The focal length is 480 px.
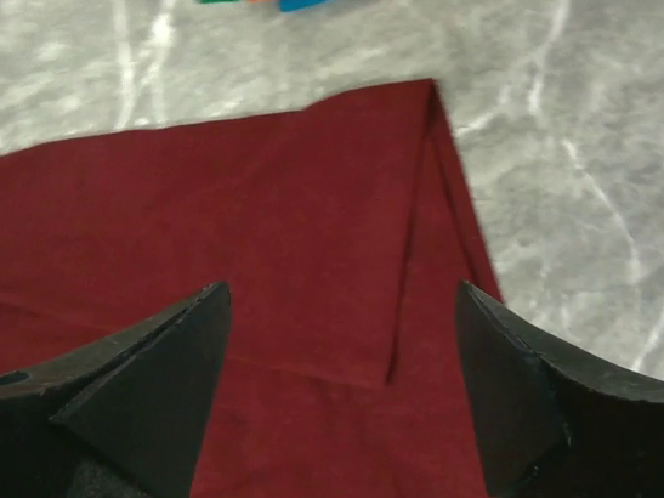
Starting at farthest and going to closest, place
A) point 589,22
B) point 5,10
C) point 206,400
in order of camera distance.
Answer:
point 5,10
point 589,22
point 206,400

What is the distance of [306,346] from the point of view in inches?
11.48

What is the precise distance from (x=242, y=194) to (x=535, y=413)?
0.761ft

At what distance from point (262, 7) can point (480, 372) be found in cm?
23.7

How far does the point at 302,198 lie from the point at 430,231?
0.08 metres

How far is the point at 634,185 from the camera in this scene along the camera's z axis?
0.24m

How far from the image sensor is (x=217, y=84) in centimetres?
28.0

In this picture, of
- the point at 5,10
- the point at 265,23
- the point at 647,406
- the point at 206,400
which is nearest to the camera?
the point at 647,406

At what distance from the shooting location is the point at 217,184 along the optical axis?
0.943ft

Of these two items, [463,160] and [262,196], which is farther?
[262,196]

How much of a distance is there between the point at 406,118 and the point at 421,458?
0.652 feet

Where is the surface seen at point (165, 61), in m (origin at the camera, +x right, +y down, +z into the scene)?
(-0.099, -0.112, 0.285)

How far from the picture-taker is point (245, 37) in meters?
0.27

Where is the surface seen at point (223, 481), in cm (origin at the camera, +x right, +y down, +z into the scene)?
(-7.0, 15.2, 31.9)

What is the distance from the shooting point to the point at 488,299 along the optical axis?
0.12 m

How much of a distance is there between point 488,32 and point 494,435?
213 millimetres

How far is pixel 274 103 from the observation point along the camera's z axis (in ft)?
0.90

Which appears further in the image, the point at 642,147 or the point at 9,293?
the point at 9,293

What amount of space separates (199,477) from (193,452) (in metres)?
0.23

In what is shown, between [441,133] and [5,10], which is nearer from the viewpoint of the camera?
[441,133]

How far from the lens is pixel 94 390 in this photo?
0.249 feet

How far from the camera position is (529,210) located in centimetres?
25.1

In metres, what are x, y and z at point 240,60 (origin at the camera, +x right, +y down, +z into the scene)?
(-0.053, -0.109, 0.275)
